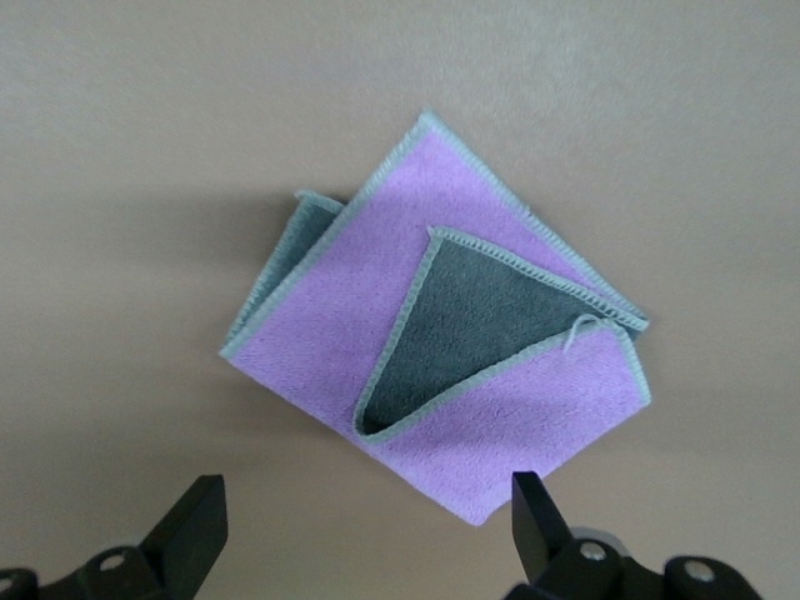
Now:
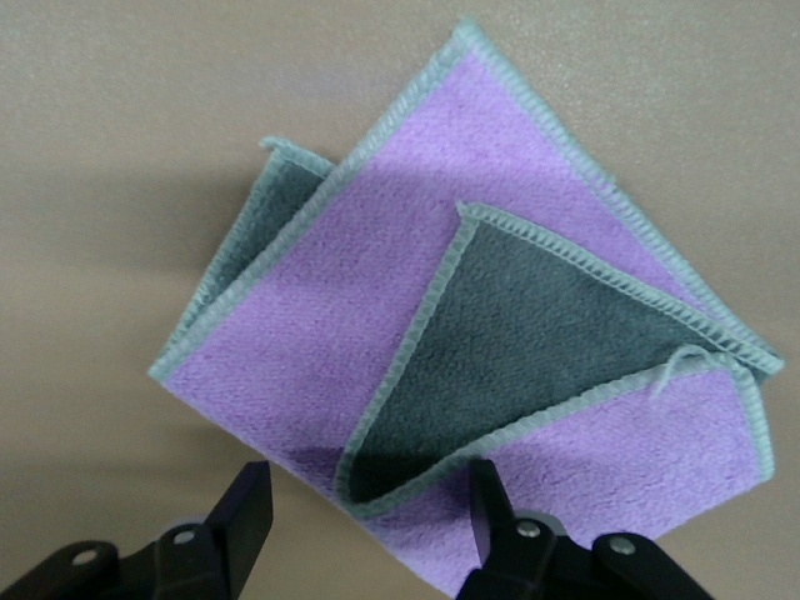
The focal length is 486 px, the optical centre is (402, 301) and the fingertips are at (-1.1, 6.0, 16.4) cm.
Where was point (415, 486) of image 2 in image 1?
[409, 420]
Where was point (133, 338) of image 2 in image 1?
[205, 329]
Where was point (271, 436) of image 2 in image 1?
[307, 394]
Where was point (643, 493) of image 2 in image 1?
[564, 417]
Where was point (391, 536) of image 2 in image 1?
[394, 457]
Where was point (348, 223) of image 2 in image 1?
[355, 243]
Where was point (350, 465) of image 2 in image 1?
[363, 412]
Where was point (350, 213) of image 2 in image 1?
[356, 237]
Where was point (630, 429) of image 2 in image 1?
[553, 374]
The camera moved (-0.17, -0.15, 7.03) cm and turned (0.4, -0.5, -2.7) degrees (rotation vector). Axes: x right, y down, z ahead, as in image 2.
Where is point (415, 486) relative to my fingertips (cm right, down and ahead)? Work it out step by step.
Match in image 1: (409, 420)
Lens distortion: small
Without the rotation = (409, 420) rotated by (-0.4, 0.5, 2.7) degrees = (408, 424)
Disparity in y = 424 - 486 = -62 px
Pixels from centre = 424 - 301 = 123 px
Depth = (focal length * move down - pixels from centre * move ahead) / disparity = (486 * (-0.15) - 123 * 7.03) / (-62) = (-72.9 - 864.69) / (-62) = -937.59 / (-62) = 15.1 cm
Right of the camera = (x - centre x) * depth / focal length = (415 - 402) * 15.1 / 486 = 0.4 cm
Down from the camera = (y - centre y) * depth / focal length = (486 - 301) * 15.1 / 486 = 5.7 cm
Offset = (right, down, depth) - fingertips = (0.4, 5.7, 15.1) - (-1.1, 6.0, 16.4) = (1.5, -0.3, -1.3) cm
If I closed now, would that point be between the fingertips? yes
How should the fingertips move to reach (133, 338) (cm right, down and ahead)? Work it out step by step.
Match in image 1: (205, 329)
Lens distortion: small
Without the rotation = (205, 329) rotated by (-0.4, 0.5, 2.7) degrees = (209, 323)
Disparity in x = 209 - 133 = 76 px
Pixels from centre = 209 - 402 = -193 px
Depth = (focal length * move right - pixels from centre * move ahead) / disparity = (486 * (-0.17) - (-193) * 7.03) / 76 = (-82.62 - (-1356.79)) / 76 = 1274.17 / 76 = 16.8 cm
Right of the camera = (x - centre x) * depth / focal length = (133 - 402) * 16.8 / 486 = -9.3 cm
Down from the camera = (y - centre y) * depth / focal length = (338 - 301) * 16.8 / 486 = 1.3 cm
Offset = (right, down, depth) - fingertips = (-9.3, 1.3, 16.8) - (-1.1, 6.0, 16.4) = (-8.2, -4.7, 0.4) cm
If I closed now, would that point be between the fingertips? no
